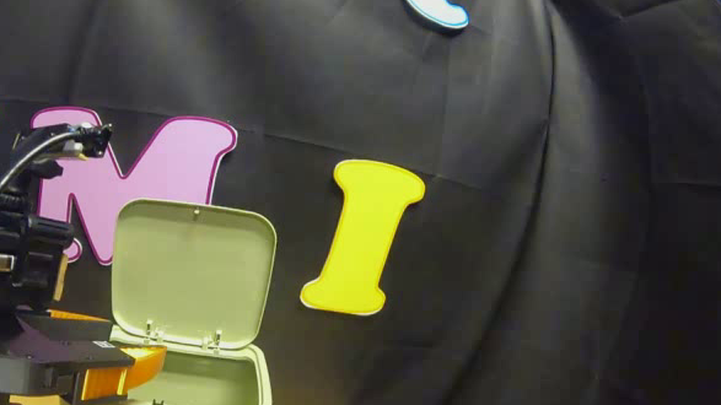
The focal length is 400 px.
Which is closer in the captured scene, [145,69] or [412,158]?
[145,69]

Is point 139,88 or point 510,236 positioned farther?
point 510,236

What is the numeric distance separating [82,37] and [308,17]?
382 mm

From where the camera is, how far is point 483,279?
29.50 inches

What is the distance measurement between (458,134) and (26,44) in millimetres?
779

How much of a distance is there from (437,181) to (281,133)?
0.922 ft

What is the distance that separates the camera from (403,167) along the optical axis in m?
0.664

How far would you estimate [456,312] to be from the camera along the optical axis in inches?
29.58

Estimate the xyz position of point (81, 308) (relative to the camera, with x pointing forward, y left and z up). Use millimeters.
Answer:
(535, 475, -204)

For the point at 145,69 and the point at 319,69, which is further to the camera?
the point at 319,69

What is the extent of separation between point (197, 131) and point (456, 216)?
1.538 feet

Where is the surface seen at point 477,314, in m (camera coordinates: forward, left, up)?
(0.756, -0.251, -0.241)

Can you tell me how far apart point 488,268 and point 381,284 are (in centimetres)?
22.8

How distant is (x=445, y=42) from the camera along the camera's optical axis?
2.268 ft

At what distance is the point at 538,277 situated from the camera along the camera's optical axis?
2.317ft

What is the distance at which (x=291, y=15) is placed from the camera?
601 mm

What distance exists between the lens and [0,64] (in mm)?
429

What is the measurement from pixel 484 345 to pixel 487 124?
1.585ft

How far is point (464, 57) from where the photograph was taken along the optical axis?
704mm

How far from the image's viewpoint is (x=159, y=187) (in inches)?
21.30

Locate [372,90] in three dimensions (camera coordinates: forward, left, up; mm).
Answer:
(644, -31, 212)
